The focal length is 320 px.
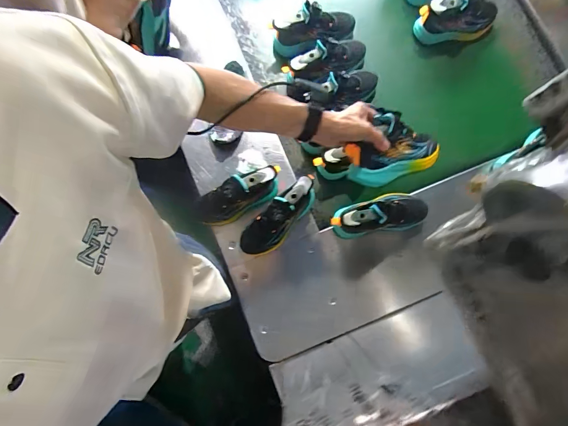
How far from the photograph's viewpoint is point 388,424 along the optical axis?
349 mm

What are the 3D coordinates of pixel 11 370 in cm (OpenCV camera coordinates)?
(-18.1, 10.5, 21.4)

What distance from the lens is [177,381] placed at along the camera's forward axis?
4.611ft

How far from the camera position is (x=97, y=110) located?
0.235 meters

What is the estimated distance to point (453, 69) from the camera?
0.881 meters

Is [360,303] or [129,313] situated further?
[360,303]

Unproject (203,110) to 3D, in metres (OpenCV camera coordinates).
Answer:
(-0.114, -0.145, 0.456)

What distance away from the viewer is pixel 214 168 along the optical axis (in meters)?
0.811

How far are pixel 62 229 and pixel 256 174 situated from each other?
493 mm

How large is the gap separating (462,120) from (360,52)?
0.337m

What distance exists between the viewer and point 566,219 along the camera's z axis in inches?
6.87

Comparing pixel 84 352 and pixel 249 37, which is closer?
pixel 84 352

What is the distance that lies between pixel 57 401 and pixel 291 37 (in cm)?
85.2

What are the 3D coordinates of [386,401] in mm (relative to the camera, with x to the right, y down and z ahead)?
(125, 230, 393)

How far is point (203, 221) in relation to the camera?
2.514 ft

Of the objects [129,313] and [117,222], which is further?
[129,313]

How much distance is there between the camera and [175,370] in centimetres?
142.5

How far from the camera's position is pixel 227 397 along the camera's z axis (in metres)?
1.376

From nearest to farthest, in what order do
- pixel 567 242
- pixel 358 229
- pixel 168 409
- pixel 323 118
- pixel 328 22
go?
pixel 567 242 → pixel 323 118 → pixel 358 229 → pixel 328 22 → pixel 168 409

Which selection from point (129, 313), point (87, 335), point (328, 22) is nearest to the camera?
point (87, 335)

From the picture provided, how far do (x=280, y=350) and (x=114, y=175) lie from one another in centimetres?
59.2

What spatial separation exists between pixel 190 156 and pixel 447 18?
2.428ft

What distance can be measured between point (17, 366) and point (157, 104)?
233 mm
